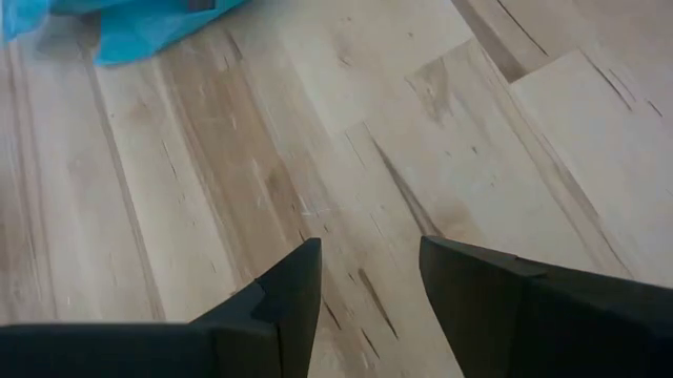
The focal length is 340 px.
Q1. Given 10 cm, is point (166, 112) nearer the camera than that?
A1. No.

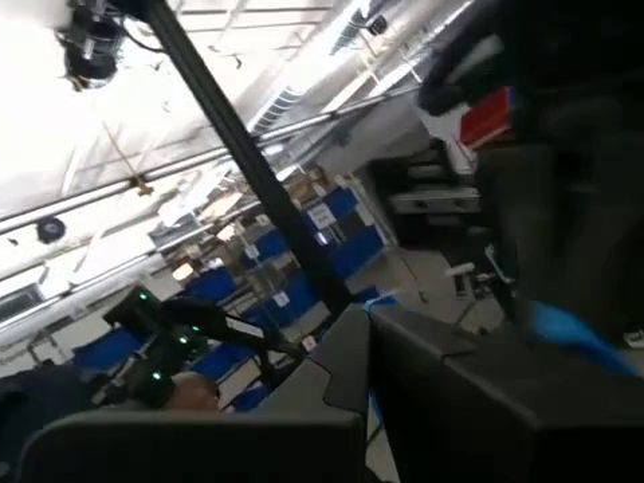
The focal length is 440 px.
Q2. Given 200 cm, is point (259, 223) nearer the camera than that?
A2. No.

